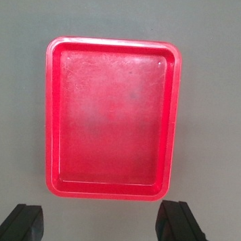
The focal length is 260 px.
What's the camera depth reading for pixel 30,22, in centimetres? 52.7
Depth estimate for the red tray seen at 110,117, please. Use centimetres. 56.1
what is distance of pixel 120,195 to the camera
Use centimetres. 56.6
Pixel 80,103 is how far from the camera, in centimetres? 55.5
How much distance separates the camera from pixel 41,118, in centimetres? 56.2
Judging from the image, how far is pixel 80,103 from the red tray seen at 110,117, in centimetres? 7.0
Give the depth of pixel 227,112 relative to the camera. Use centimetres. 56.5
